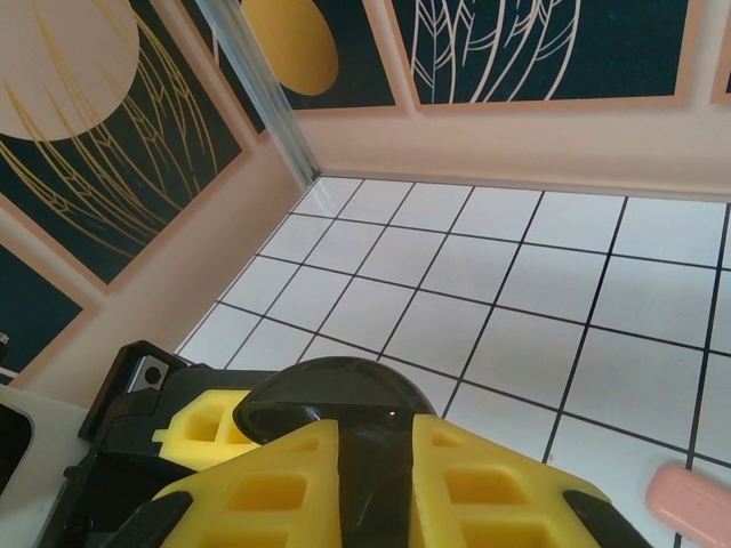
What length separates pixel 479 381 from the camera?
1.510ft

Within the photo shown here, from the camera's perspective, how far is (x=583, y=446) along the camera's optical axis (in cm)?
38.7

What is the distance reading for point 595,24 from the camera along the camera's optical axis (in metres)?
0.46

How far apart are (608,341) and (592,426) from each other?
9.0 centimetres

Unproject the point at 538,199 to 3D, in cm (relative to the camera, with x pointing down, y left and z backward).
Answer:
(-10.6, -23.2, -60.1)

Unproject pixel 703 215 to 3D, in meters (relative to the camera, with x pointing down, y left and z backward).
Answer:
(-0.071, -0.375, -0.496)

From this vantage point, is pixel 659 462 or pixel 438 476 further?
pixel 659 462

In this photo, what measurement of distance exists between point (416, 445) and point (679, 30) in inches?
20.90

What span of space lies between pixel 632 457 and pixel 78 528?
0.40 metres

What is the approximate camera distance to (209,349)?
0.63 m

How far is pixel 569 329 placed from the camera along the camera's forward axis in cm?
46.4

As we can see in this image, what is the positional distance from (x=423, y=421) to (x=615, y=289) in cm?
46.4

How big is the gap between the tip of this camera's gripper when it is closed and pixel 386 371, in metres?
0.01

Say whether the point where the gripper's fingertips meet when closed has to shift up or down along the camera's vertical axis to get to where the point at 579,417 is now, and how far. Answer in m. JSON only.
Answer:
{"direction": "down", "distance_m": 0.091}

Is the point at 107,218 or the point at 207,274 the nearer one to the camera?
the point at 107,218

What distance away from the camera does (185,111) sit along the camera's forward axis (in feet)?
2.21

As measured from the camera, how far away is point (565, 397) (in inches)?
16.52

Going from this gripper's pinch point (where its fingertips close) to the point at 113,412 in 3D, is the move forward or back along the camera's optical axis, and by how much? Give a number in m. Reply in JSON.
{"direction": "forward", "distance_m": 0.040}

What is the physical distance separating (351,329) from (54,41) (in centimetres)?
49.3

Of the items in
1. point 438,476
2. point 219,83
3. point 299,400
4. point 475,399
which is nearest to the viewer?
point 438,476

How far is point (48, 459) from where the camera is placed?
12.8cm

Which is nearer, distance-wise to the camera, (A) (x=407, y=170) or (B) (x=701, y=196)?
(B) (x=701, y=196)

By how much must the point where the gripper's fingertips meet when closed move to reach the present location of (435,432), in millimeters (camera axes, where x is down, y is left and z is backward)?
(-6, -11, 10)

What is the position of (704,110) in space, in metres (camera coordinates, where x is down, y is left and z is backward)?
(-0.177, -0.356, -0.469)

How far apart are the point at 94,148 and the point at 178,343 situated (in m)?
0.29

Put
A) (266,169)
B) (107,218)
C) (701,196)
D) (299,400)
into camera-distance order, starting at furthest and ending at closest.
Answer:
1. (266,169)
2. (107,218)
3. (701,196)
4. (299,400)

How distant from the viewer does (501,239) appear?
0.58m
